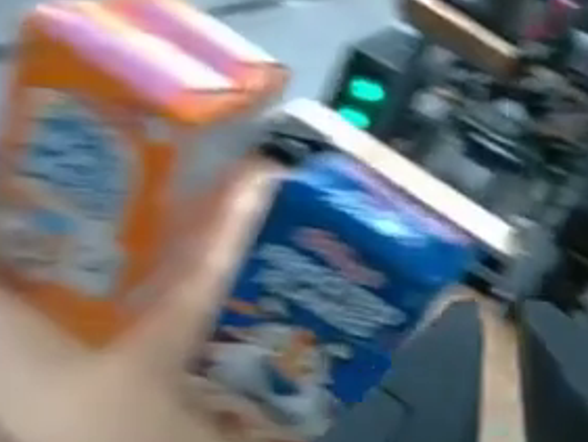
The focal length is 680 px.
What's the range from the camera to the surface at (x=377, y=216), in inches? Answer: It's roughly 9.6 in from the lens.
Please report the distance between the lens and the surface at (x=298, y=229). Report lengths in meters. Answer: 0.247 m.
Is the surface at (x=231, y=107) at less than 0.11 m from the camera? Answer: No
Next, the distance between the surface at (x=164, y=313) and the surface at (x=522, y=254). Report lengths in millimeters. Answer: 519 mm or so.
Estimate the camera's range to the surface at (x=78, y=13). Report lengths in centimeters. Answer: Estimated at 27.3 cm.
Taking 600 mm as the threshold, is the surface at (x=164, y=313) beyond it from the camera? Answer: No
